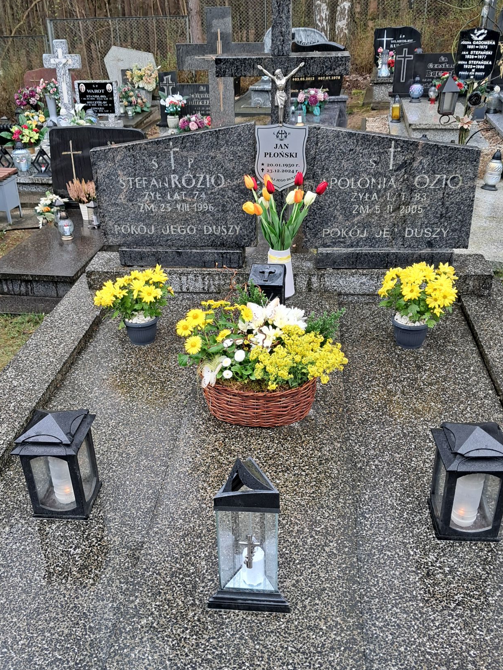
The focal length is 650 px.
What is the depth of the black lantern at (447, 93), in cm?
476.2
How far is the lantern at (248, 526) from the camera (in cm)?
128.8
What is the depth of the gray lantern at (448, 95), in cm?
476.2
